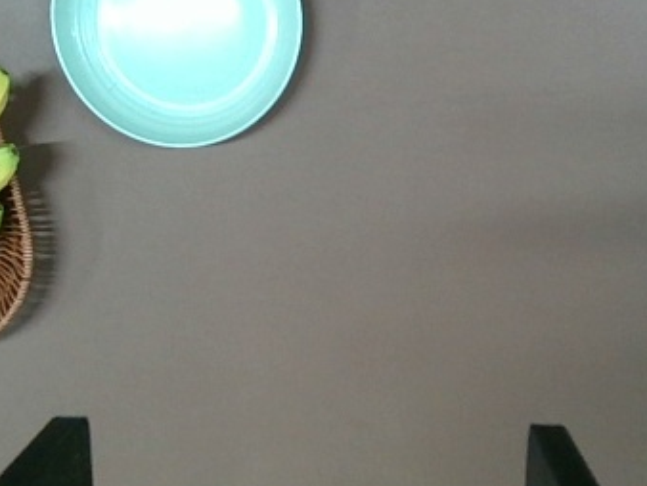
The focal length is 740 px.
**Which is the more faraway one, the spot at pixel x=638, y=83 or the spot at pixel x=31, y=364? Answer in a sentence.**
For the spot at pixel x=638, y=83 versus the spot at pixel x=31, y=364, the deeper object is the spot at pixel x=31, y=364.

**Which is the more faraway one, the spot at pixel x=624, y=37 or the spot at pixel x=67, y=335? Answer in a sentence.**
For the spot at pixel x=624, y=37 versus the spot at pixel x=67, y=335, the deeper object is the spot at pixel x=67, y=335.

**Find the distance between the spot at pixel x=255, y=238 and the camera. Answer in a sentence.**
The spot at pixel x=255, y=238 appears at a camera distance of 0.640 m.

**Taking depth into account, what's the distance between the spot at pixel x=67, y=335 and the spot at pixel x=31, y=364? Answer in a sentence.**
The segment joining the spot at pixel x=67, y=335 and the spot at pixel x=31, y=364 has a length of 0.046 m.

